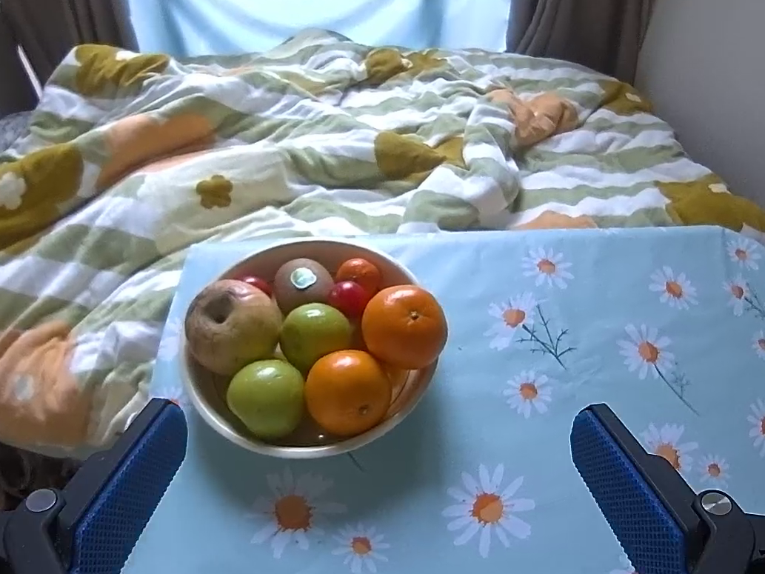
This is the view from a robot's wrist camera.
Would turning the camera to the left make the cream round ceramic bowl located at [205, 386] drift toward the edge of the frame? No
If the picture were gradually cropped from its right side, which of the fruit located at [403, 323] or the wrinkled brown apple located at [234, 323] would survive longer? The wrinkled brown apple
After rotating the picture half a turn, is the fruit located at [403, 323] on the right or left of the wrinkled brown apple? Left
